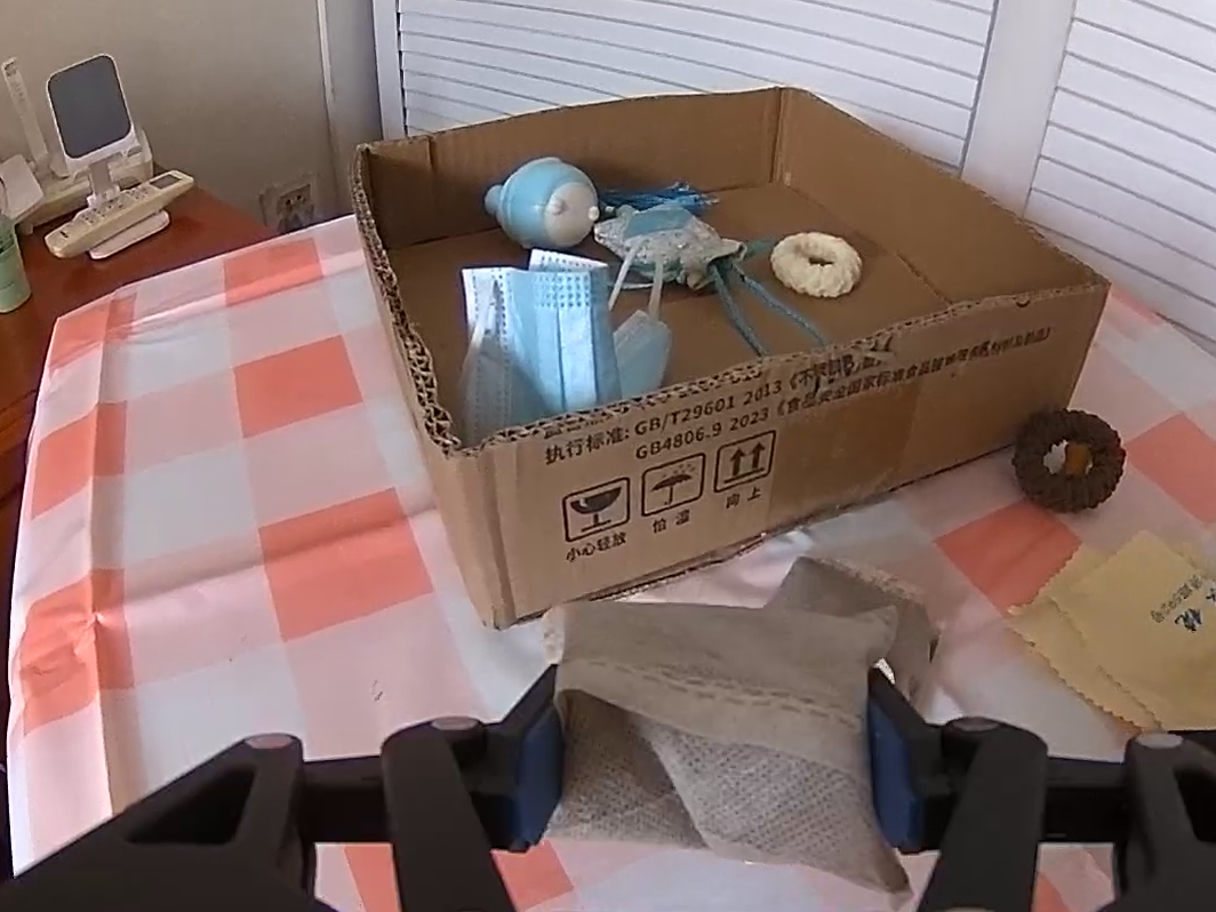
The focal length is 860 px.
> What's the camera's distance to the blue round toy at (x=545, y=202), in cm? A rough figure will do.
38 cm.
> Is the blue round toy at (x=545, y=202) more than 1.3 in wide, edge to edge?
Yes.
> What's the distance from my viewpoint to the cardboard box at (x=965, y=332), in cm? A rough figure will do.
27 cm.
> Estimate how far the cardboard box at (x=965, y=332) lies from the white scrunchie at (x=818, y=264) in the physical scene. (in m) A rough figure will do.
0.14 m.
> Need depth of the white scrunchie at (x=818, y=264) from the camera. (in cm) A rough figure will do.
40 cm.
